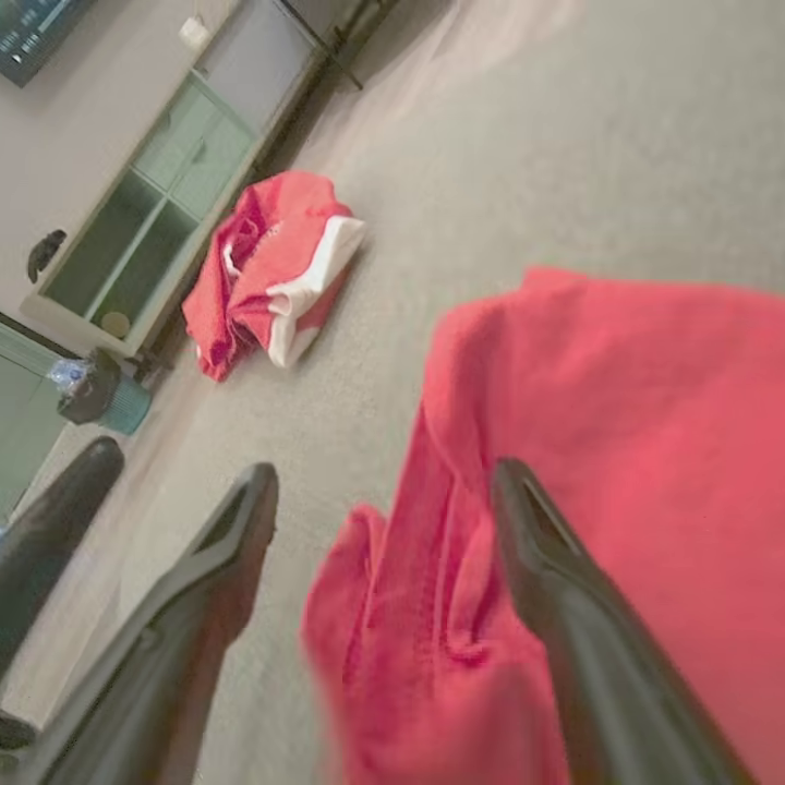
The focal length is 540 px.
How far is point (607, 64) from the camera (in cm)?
25.5
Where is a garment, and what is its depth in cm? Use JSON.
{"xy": [287, 241], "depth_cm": 36.8}
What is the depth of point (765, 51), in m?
0.178
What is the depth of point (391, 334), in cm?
27.6
